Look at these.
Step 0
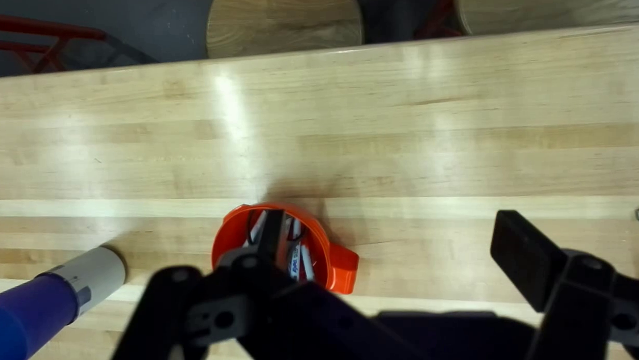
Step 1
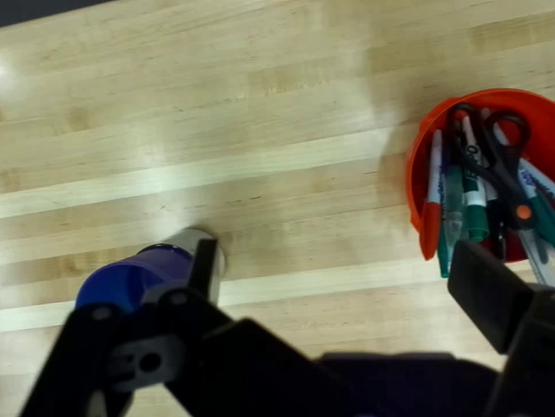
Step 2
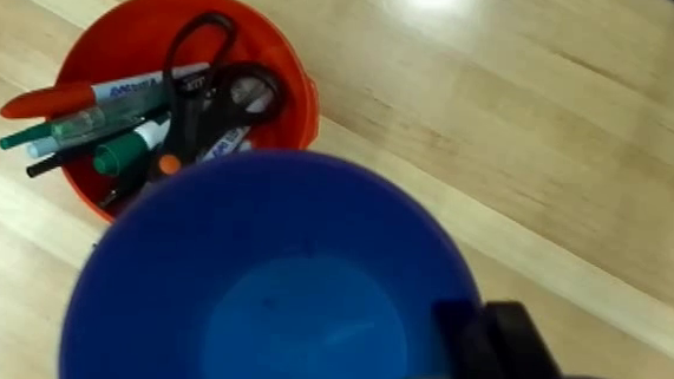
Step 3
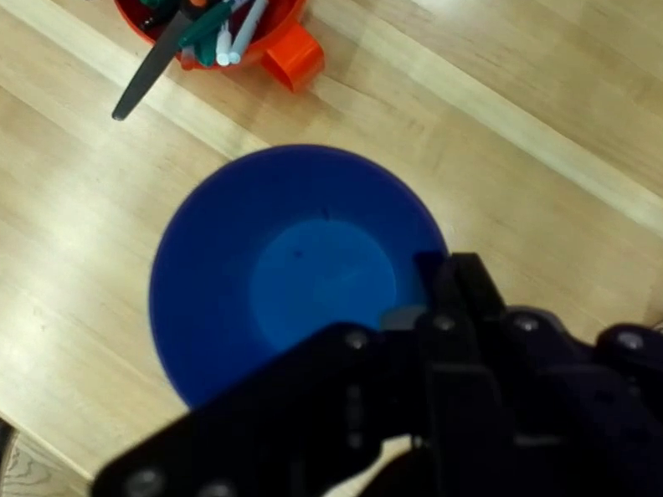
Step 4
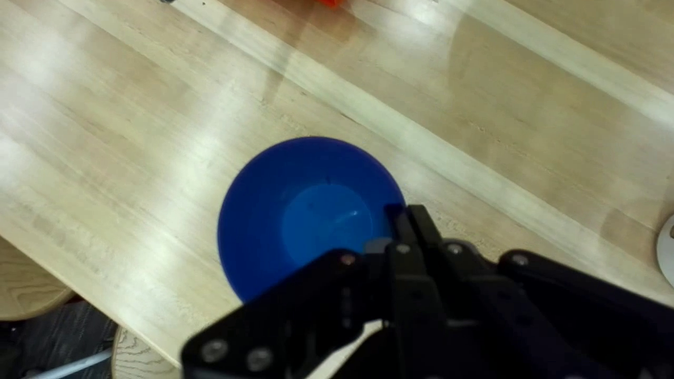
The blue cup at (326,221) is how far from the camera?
0.197 m

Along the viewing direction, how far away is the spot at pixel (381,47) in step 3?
0.477 m

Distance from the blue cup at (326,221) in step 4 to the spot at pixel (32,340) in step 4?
1.523 m

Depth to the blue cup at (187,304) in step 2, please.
0.189 m

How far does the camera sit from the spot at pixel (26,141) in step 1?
0.456 m

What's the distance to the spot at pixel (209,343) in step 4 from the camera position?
0.084 m

